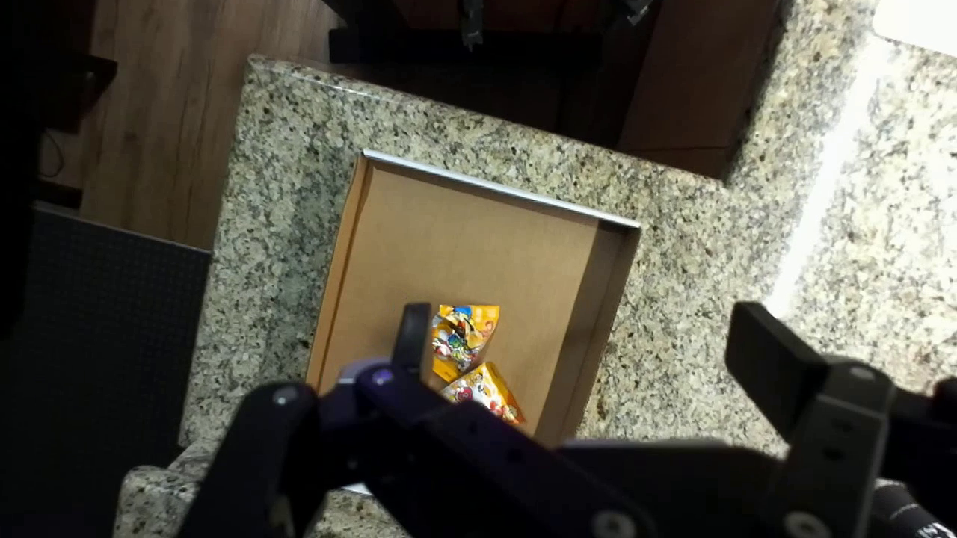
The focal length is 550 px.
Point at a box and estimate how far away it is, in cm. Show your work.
Location: (453, 240)
Edge pixels: (329, 267), (606, 340)
Size in the image = √((606 - 329)² + (340 - 267)²) = 286 px
Real size ≈ 33.4 cm
Distance from the camera = focal length · real size / size in the image = 550 · 33.4 / 286 = 64.2 cm
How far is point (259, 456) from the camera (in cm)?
9.0
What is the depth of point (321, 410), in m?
0.111
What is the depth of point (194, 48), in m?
1.526
